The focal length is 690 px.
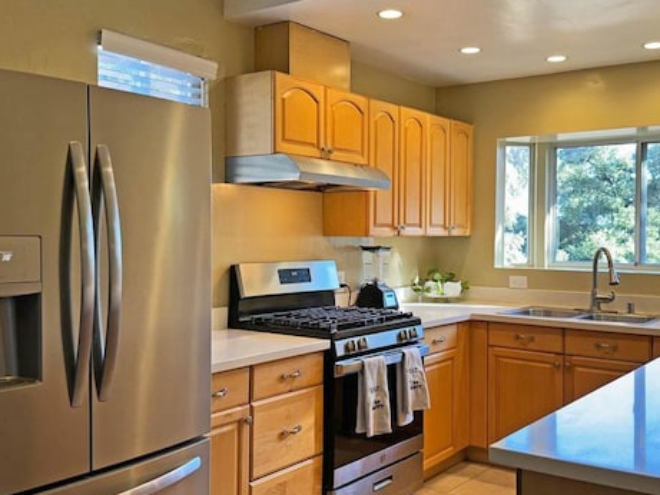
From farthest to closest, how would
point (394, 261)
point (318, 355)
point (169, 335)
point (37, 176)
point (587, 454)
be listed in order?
point (394, 261) → point (318, 355) → point (169, 335) → point (37, 176) → point (587, 454)

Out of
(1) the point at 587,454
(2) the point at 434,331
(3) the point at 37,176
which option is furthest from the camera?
(2) the point at 434,331

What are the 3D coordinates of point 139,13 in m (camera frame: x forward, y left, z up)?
(2.95, 0.80, 0.99)

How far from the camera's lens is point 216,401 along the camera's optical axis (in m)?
2.54

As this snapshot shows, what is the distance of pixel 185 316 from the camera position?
7.17 feet

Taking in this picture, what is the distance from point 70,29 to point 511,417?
3.03m

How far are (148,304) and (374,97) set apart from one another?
2.63 m

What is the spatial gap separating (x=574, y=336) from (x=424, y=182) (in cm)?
131

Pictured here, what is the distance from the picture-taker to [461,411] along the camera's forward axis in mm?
4088

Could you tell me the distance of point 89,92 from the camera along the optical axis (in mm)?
1931

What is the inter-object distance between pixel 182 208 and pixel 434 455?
2363 millimetres

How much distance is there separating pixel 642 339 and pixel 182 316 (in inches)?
97.1

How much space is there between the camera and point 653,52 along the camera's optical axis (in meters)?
3.85

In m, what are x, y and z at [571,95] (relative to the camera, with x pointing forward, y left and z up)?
(4.34, -1.55, 0.98)

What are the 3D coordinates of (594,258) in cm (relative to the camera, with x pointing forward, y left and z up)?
(416, -163, -7)

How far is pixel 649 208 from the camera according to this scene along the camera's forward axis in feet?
14.2

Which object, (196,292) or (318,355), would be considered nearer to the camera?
(196,292)

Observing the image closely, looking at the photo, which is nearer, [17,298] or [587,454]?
[587,454]

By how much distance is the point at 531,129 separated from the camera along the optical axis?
452 centimetres

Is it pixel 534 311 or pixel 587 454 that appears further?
pixel 534 311

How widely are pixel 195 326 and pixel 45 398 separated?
0.52 meters

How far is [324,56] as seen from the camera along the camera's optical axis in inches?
140

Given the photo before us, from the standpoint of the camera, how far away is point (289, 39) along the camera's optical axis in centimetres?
336
